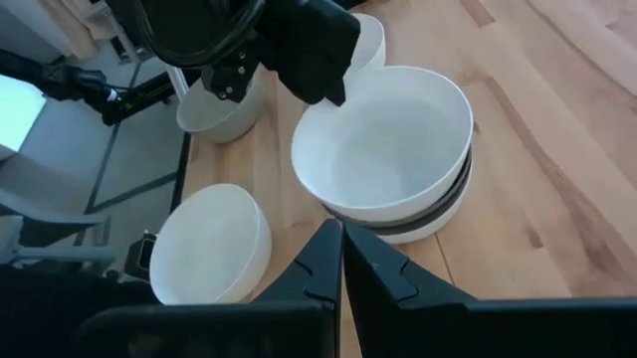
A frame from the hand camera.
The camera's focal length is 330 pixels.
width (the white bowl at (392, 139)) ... 15.2 centimeters.
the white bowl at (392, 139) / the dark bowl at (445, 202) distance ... 8.8 centimeters.
